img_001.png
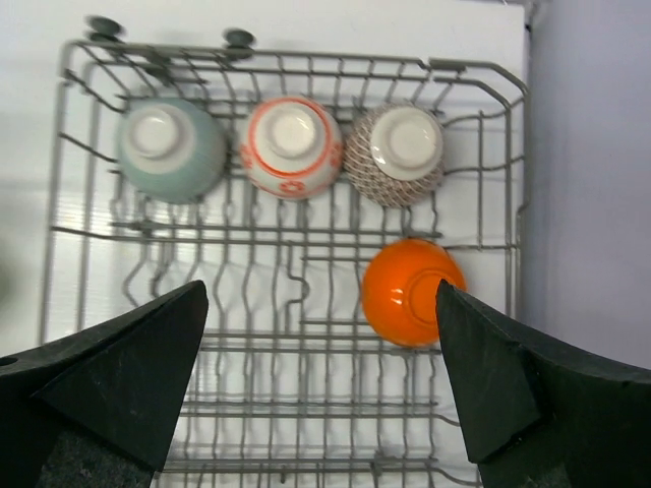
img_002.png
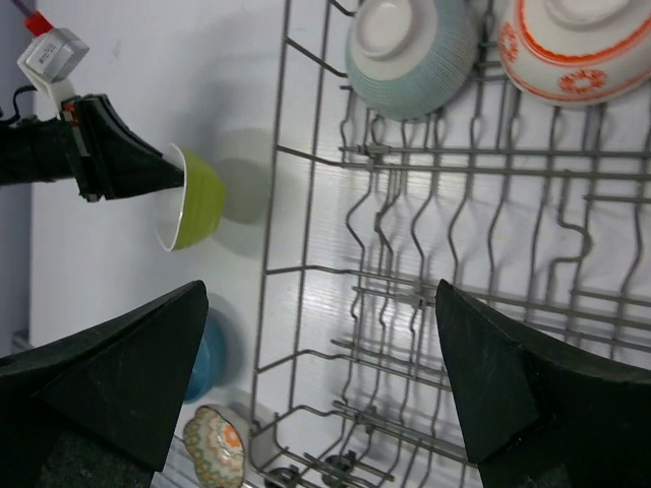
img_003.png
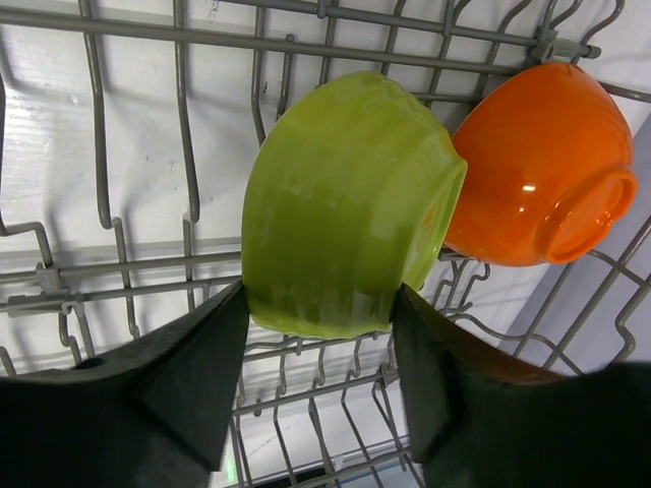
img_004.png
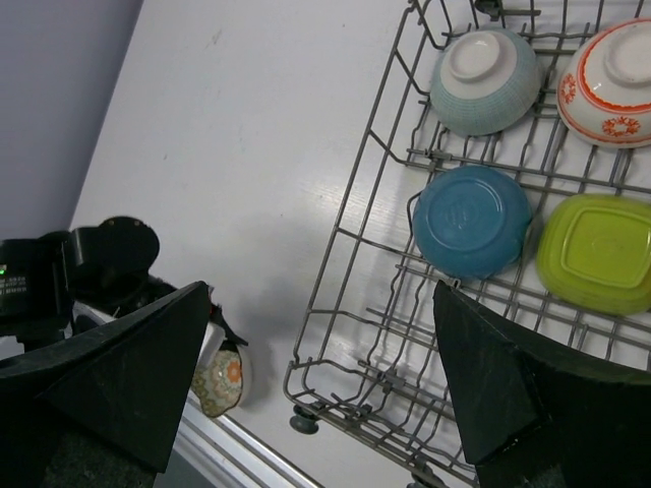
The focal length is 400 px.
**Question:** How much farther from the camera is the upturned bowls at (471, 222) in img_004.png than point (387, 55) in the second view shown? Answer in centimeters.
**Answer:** 7

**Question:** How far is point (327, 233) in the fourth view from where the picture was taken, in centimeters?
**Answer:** 50

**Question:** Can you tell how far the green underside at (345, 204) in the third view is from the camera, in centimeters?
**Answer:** 12

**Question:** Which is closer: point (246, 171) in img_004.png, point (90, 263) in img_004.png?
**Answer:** point (90, 263) in img_004.png

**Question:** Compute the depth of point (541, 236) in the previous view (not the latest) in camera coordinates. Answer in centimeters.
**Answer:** 19

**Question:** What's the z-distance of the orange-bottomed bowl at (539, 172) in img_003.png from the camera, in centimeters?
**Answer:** 18

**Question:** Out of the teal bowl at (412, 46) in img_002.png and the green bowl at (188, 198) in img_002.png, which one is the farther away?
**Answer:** green bowl

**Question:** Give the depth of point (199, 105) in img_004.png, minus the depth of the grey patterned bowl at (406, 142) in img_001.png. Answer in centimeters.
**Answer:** 27

